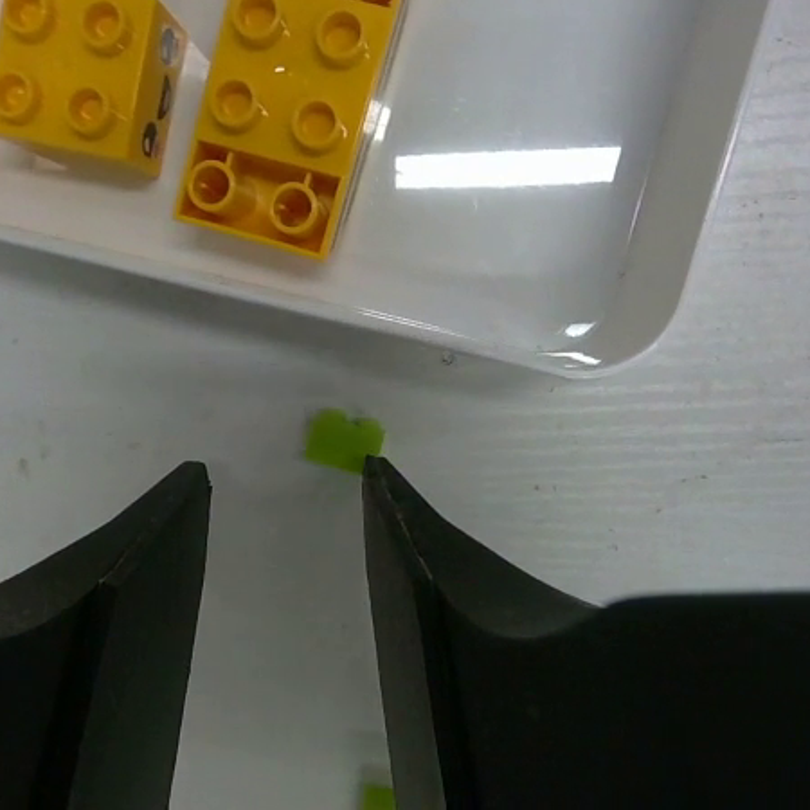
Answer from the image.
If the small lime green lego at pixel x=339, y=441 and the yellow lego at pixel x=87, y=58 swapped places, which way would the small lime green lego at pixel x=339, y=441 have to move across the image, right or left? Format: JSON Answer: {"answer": "left"}
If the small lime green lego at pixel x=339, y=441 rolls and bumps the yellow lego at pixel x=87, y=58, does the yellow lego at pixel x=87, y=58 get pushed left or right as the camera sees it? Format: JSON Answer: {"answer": "left"}
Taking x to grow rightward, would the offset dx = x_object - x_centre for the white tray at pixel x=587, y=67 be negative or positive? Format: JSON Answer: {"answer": "positive"}
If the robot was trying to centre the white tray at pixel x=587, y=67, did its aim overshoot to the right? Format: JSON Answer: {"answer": "no"}
